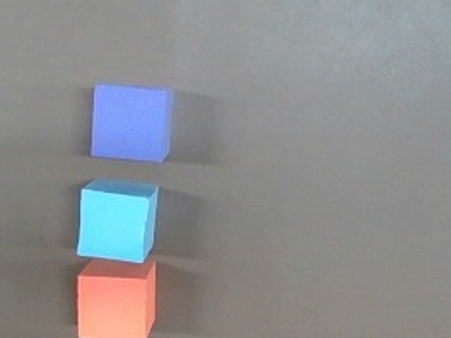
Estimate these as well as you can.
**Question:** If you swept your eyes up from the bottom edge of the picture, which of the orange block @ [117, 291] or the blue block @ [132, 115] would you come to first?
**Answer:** the orange block

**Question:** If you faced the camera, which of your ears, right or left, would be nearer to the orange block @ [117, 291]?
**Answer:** right

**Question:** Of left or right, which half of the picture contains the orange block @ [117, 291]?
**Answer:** left

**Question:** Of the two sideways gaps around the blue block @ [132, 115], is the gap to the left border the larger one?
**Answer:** no

